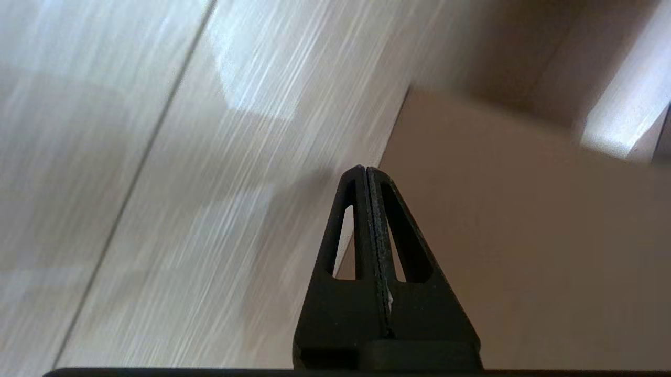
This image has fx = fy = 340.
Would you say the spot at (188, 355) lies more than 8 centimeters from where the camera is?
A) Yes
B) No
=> A
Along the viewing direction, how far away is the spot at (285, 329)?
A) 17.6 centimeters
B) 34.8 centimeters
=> A
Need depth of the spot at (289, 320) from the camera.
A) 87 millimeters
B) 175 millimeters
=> B
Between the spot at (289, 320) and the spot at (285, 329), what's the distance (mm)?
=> 6 millimeters
